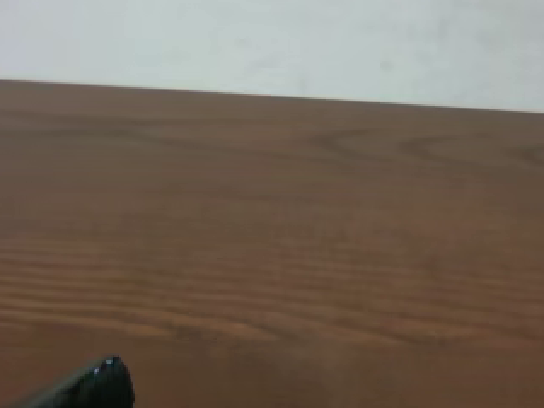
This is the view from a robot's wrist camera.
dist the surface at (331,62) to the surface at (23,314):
381mm
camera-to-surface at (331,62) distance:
592mm
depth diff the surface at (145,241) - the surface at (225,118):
-164mm
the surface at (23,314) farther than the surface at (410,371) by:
55mm
